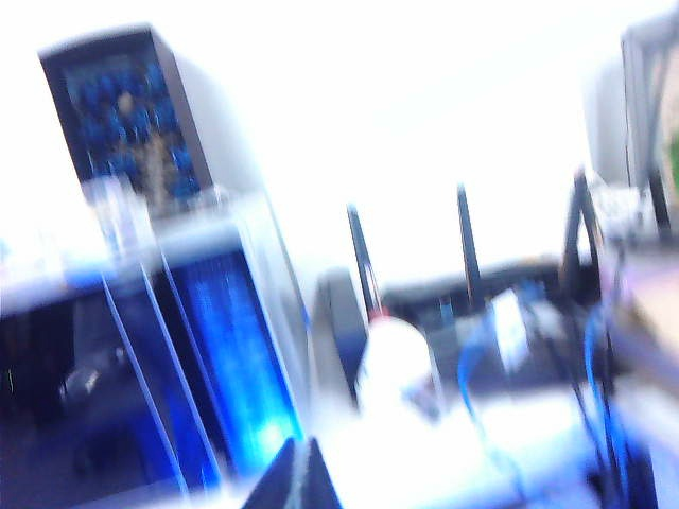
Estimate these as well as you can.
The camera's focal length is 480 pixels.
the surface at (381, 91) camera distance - 34 inches
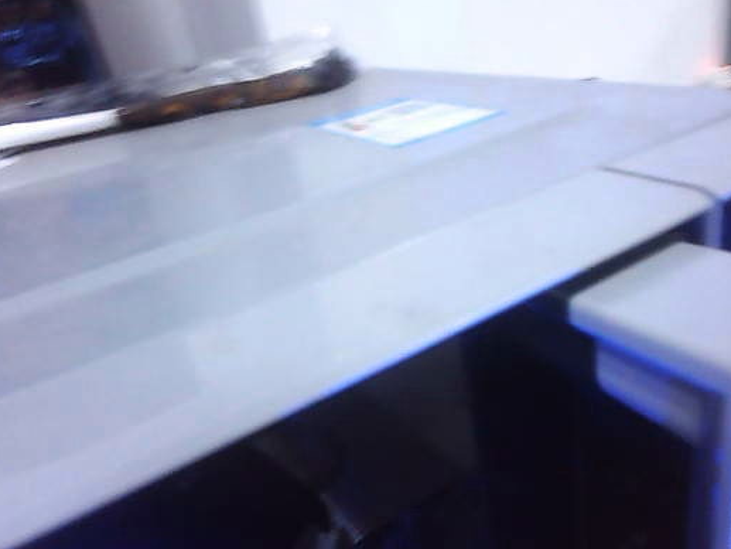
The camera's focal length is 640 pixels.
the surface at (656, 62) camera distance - 27 inches
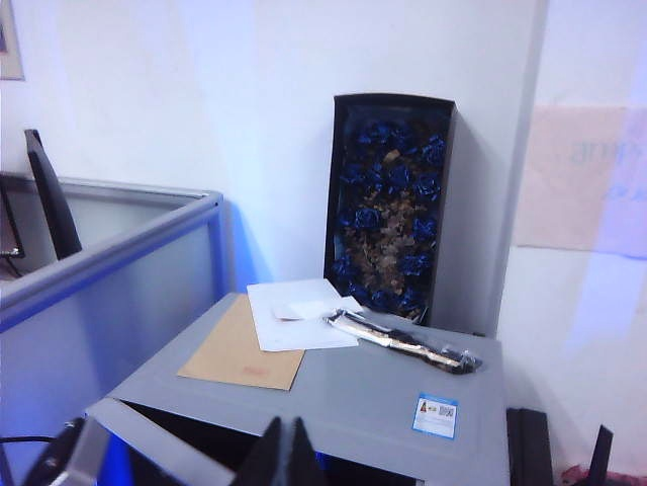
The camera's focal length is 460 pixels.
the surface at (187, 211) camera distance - 36 inches
